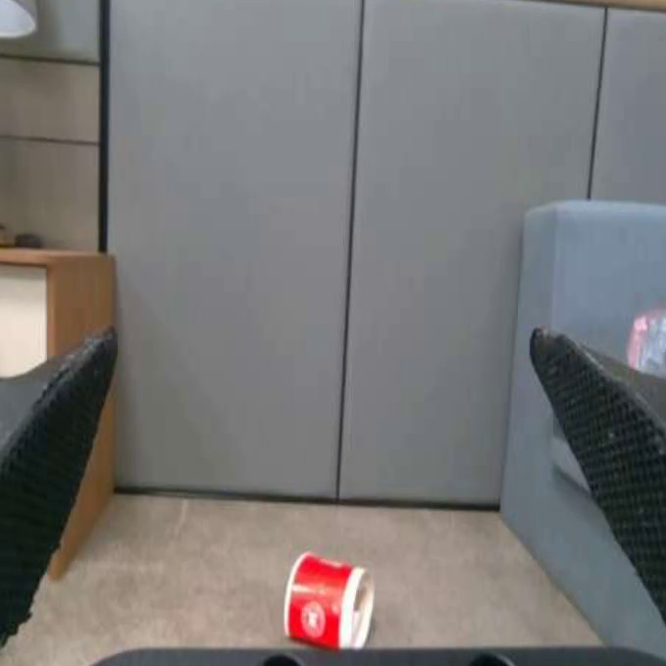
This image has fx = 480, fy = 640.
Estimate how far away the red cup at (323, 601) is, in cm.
78.5
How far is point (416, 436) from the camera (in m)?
1.18
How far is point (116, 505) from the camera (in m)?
1.12
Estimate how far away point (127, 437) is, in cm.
116.5
